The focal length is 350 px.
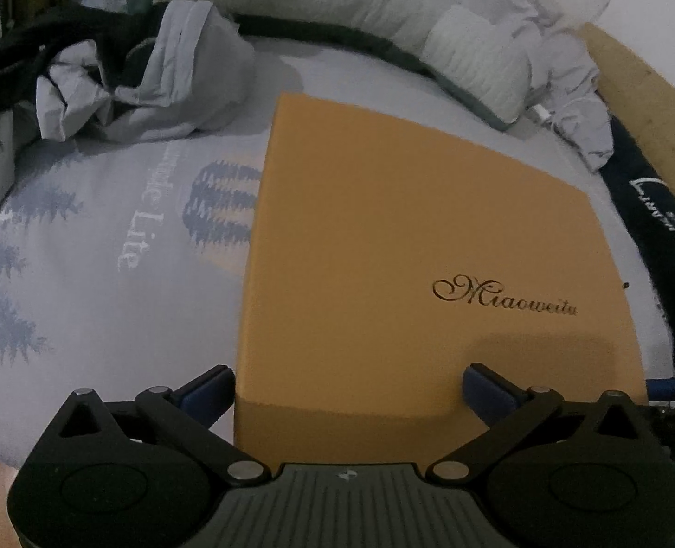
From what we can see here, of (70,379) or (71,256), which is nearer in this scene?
(70,379)

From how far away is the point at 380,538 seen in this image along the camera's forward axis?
0.132 ft

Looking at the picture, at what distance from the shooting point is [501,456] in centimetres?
5.9

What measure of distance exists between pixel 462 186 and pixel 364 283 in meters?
0.098

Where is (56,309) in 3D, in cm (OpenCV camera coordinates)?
(-23.3, 2.6, 21.6)

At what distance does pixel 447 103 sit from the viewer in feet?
1.973

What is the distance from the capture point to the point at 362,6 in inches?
19.44

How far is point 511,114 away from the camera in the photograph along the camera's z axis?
1.840ft

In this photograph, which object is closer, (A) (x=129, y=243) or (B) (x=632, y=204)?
(A) (x=129, y=243)

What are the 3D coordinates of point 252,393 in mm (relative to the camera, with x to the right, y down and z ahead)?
(-32, 44, 120)

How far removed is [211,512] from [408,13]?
0.723 meters

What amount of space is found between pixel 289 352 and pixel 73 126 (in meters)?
0.353

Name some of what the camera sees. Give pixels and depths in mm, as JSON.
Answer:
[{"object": "sheet", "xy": [107, 304], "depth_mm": 234}]

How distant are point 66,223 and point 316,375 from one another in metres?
0.297

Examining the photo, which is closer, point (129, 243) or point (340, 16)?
point (129, 243)

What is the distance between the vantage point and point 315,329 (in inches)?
5.36

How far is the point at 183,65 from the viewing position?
28.7 cm

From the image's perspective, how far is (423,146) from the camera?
0.673 feet
